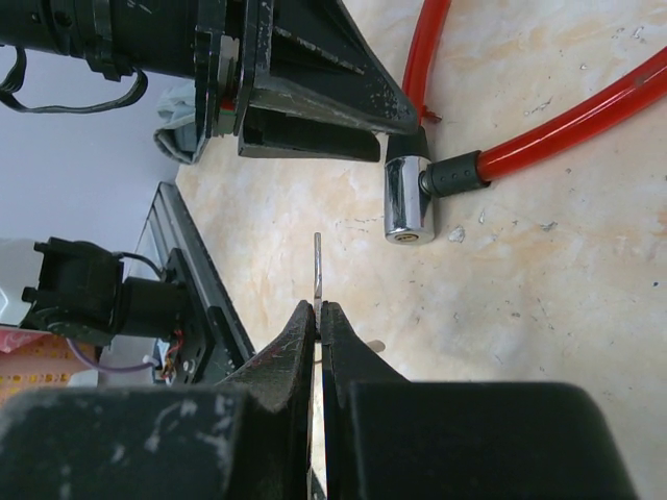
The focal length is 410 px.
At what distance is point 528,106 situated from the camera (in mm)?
179

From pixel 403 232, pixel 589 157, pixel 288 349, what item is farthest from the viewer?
pixel 403 232

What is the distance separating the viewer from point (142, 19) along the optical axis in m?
0.16

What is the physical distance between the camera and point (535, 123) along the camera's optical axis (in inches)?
6.90

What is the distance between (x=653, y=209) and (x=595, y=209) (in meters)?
0.02

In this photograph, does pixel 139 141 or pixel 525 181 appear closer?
pixel 525 181

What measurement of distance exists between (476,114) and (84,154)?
2.013ft

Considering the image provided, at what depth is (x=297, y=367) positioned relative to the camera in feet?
0.28

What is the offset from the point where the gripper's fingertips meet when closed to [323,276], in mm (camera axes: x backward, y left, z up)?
(-126, 3, 5)

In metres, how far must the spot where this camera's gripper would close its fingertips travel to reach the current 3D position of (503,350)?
0.08

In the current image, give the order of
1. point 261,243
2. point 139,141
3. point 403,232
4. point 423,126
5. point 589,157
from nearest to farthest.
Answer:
point 589,157 < point 403,232 < point 423,126 < point 261,243 < point 139,141

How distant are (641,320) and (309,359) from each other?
11.3 centimetres

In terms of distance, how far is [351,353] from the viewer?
9.4 centimetres

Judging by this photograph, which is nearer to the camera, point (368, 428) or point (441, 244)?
point (368, 428)

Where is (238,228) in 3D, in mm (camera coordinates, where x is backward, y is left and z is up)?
(-400, 93, 24)

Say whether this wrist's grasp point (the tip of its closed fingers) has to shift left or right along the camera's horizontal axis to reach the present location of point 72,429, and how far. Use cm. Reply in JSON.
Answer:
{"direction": "left", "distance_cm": 1.7}

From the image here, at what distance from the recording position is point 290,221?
1.062 ft

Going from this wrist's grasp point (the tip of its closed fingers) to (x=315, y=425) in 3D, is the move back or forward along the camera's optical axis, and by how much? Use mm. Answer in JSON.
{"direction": "back", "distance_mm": 70}

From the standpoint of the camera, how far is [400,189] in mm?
199

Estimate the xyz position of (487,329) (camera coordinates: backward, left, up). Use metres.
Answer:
(-0.174, -0.066, -0.033)

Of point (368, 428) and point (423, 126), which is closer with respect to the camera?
point (368, 428)

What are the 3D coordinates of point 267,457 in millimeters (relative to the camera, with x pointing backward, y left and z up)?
(-40, 7, -20)

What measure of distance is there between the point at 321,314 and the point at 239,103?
0.311 ft

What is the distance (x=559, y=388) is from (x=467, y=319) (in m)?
0.15

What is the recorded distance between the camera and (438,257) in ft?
0.67

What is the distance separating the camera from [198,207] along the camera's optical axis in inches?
20.11

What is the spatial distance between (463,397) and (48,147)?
71.7 centimetres
